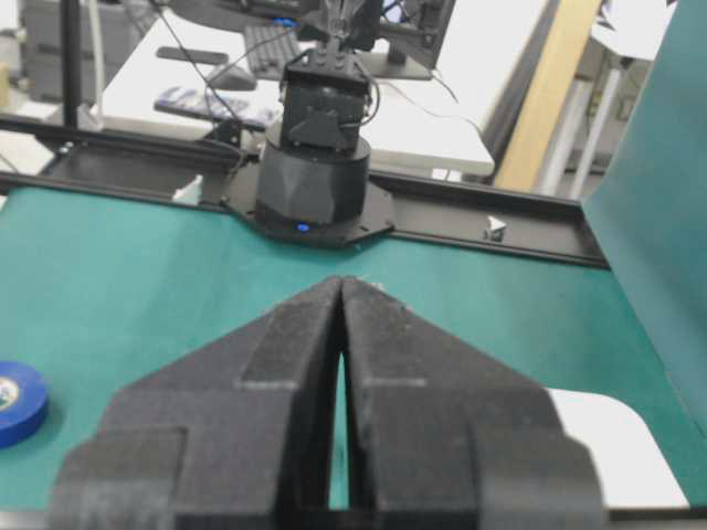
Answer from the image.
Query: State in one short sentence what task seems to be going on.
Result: A robot gripper is held open or closed over a green work surface, perhaps about to handle one of the items on it.
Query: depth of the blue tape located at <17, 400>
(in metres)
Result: 0.486
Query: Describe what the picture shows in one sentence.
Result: A dark two-fingered gripper reaches over a green tabletop with a blue roll on the left and a white rounded item on the right, while a black robot base and a white desk with computer equipment stand behind.
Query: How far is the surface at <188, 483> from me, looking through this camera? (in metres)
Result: 0.076
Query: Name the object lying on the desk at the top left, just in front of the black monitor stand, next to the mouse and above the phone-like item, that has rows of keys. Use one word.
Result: Keyboard
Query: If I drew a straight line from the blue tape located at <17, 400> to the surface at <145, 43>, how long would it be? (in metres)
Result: 1.000
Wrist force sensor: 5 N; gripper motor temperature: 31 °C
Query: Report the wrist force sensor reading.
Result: 5 N
